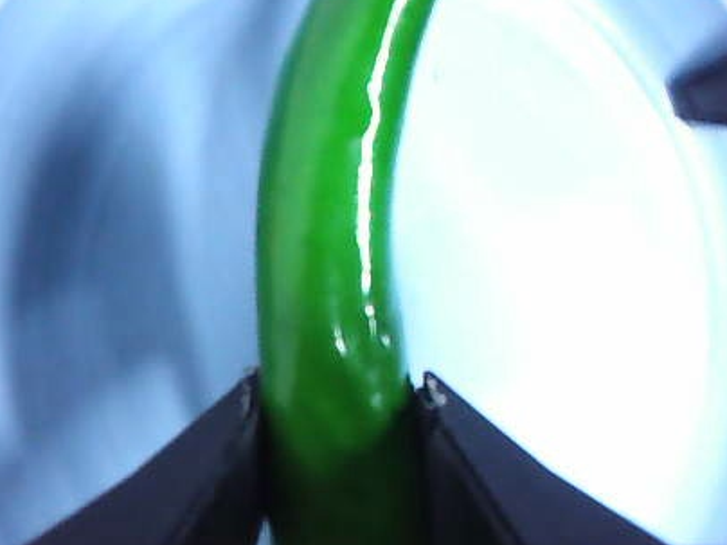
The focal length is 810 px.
Am I right that the spot at pixel (387, 299) is closer to the camera than the spot at pixel (107, 227), or not?
=> Yes.
Who is nearer to the camera, the spot at pixel (335, 33) or the spot at pixel (231, 205)?
=> spot at pixel (335, 33)
Please report the distance between the lens and the spot at pixel (549, 45). In cm, please. Just the number.
=> 21.7
What distance separates the spot at pixel (648, 418) from the camera? In cm, please. Just the number.
=> 22.4
Judging from the image, how far is the spot at pixel (648, 418) from the spot at pixel (526, 24)? In cm, please. Just the number.
=> 11.0
